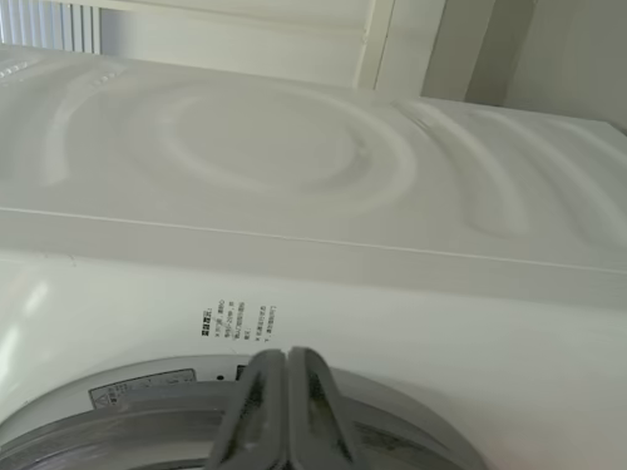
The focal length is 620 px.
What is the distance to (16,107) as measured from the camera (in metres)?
0.597

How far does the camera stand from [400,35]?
4.518 ft

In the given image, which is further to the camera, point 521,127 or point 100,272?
point 521,127

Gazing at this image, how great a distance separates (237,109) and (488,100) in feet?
2.232

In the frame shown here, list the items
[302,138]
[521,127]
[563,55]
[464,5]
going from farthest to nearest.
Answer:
1. [464,5]
2. [563,55]
3. [521,127]
4. [302,138]

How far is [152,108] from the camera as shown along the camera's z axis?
652 mm

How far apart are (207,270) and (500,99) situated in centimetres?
95.7

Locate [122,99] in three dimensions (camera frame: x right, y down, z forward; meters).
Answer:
(-0.204, -0.142, 0.663)

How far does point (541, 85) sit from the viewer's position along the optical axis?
3.539 feet

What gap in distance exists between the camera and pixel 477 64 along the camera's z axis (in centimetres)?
119.5

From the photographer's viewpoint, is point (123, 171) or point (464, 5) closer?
point (123, 171)

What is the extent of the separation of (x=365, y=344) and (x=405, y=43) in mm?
1089

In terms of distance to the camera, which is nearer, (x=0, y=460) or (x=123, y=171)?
(x=0, y=460)

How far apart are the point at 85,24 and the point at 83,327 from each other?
1059mm

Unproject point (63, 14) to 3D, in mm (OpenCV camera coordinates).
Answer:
(-507, -443, 1270)

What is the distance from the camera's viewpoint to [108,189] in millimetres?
473

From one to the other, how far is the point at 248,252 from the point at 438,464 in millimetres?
203

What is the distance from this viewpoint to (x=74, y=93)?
2.168ft

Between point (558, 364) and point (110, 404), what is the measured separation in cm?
31.9

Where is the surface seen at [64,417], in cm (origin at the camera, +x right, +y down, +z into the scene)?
(-16.9, 12.4, 39.4)

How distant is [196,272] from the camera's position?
38.9cm

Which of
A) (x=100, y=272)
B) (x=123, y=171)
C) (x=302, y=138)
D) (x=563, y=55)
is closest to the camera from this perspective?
(x=100, y=272)

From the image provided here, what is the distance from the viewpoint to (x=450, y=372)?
43.6 cm
